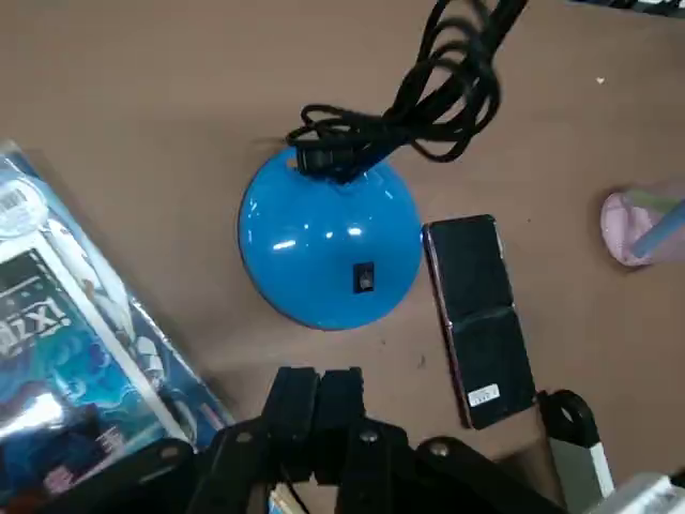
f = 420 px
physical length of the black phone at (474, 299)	16.6 centimetres.
